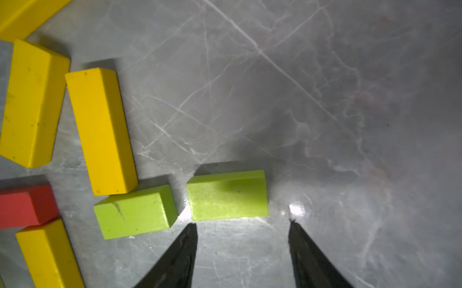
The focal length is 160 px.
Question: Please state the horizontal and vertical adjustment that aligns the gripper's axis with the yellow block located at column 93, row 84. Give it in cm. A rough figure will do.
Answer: Before approaching the yellow block located at column 93, row 84, the arm must first move 11 cm to the left and 7 cm up.

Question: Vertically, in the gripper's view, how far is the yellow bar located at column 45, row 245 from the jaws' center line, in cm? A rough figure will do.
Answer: According to the wrist camera, the yellow bar located at column 45, row 245 sits relative to the claw's center line at 5 cm down.

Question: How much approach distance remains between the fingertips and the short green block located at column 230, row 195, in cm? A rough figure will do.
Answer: The short green block located at column 230, row 195 lies ahead of the gripper tips, along the gripper axis, by 3 cm.

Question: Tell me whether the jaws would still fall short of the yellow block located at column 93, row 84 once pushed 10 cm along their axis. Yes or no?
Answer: no

